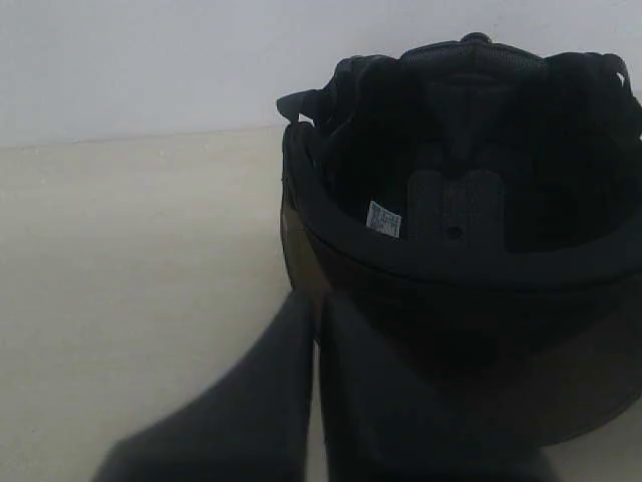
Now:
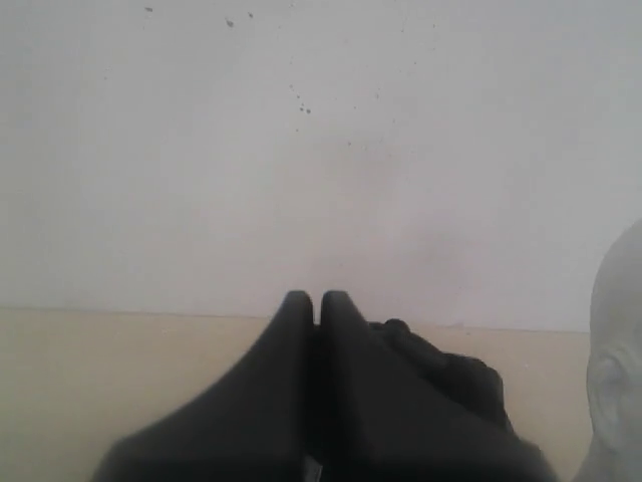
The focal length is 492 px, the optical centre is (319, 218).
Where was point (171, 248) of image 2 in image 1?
[187, 48]
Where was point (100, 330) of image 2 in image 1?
[134, 151]
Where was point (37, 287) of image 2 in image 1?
[58, 116]
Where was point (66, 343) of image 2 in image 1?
[100, 165]
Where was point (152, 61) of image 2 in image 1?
out of view
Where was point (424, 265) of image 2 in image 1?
[489, 25]
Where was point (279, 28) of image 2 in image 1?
out of view
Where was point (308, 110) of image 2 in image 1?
out of view
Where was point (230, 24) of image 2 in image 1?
out of view
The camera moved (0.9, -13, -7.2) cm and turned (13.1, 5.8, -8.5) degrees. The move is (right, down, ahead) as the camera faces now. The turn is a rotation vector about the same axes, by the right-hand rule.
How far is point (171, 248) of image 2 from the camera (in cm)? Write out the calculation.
In image 1: (187, 48)
Lens distortion: small
With the camera's turn undone = (187, 48) rotated by (-13.1, -5.8, 8.5) degrees = (159, 143)
Parallax in y = 143 - 248 = -105 px
Pixels from centre = 143 - 218 = -75 px
Depth = (focal length · move down - pixels from centre · move ahead) / parallax = (492 · (-13) - (-75) · (-7.2)) / (-105) = (-6396 - 540) / (-105) = -6936 / (-105) = 66.1 cm
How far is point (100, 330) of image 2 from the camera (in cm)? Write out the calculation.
In image 1: (134, 151)
Lens distortion: small
With the camera's turn undone = (134, 151) rotated by (-13.1, -5.8, 8.5) degrees = (81, 232)
Parallax in y = 232 - 330 = -98 px
Pixels from centre = 232 - 218 = 14 px
Depth = (focal length · move down - pixels from centre · move ahead) / parallax = (492 · (-13) - 14 · (-7.2)) / (-98) = (-6396 - (-100.8)) / (-98) = -6295.2 / (-98) = 64.2 cm
